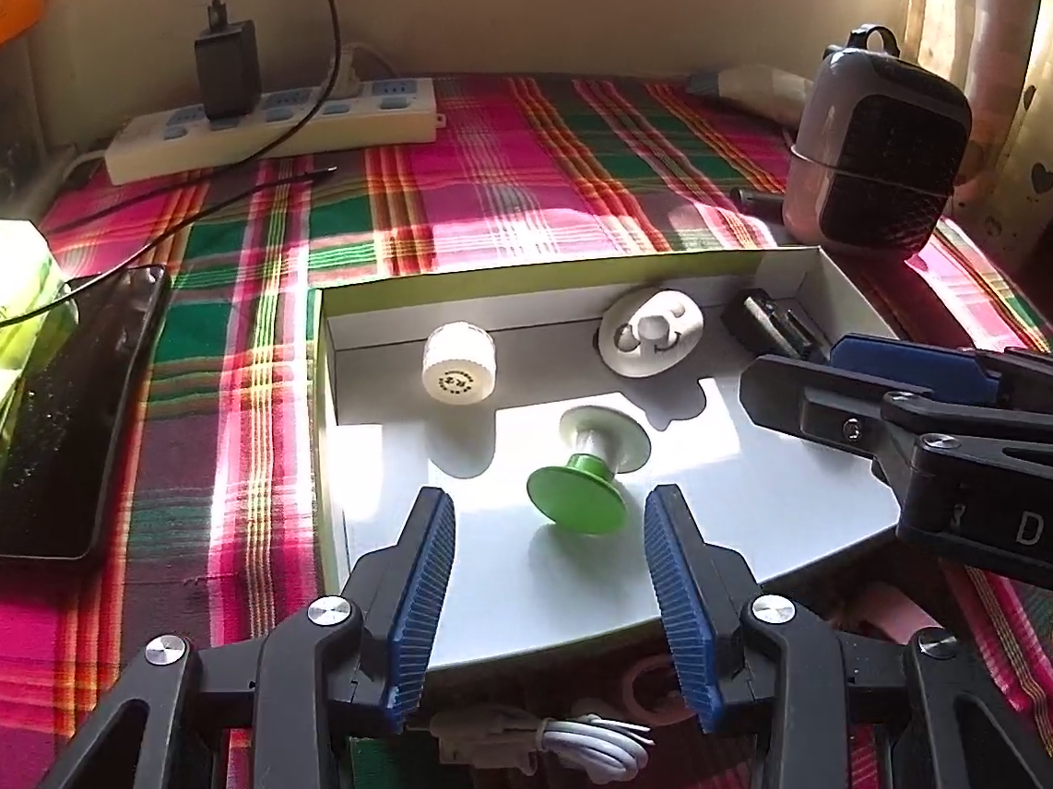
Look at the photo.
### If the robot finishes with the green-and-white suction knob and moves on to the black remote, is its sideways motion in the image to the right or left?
left

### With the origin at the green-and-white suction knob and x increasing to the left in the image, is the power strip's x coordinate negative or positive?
positive

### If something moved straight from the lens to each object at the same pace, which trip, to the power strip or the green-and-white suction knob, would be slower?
the power strip

